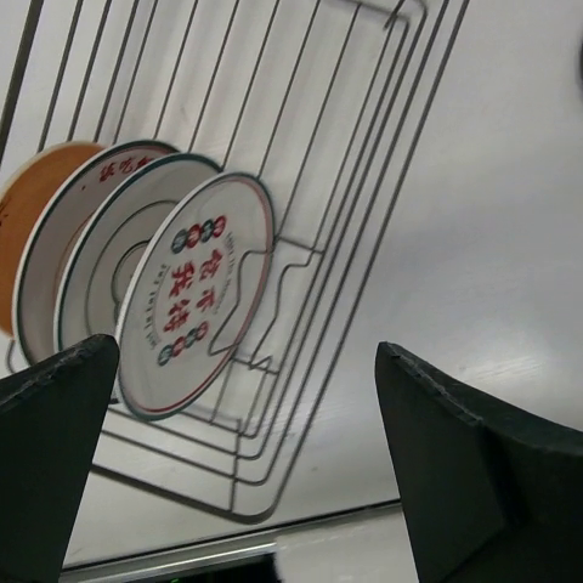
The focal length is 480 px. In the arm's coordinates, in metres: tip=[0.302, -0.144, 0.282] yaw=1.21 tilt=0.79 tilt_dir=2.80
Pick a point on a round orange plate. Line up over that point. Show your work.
Round orange plate: pixel (1, 255)
Where the gripper would land: (265, 285)
Gap right in the image: about -0.163 m
Gap up in the image: about 0.027 m
Image right, in the arm's axes = (cos(yaw), sin(yaw)) = (cos(1.21), sin(1.21)) = (0.353, 0.936)
Image up, in the arm's axes = (-sin(yaw), cos(yaw)) = (-0.936, 0.353)
Move = gap right * image right + gap up * image up = -0.163 * (0.353, 0.936) + 0.027 * (-0.936, 0.353) = (-0.083, -0.143) m
New position = tip + move = (0.302, -0.144) + (-0.083, -0.143) = (0.219, -0.287) m
Length of the move = sqrt((-0.083)^2 + (-0.143)^2) = 0.165 m
Lined up already (within 0.02 m)? 0.165 >= 0.02, so no
